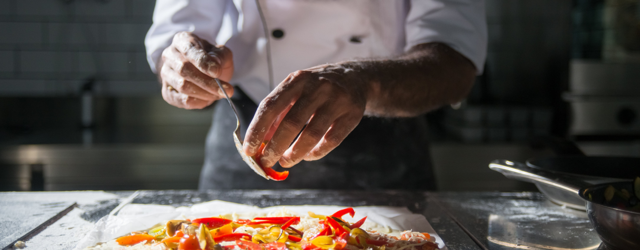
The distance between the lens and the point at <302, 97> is 0.566 m.
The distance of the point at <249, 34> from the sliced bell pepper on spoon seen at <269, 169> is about 0.375 m.
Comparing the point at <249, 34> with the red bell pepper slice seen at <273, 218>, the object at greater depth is the point at <249, 34>.
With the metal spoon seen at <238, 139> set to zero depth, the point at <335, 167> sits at 0.269 m.
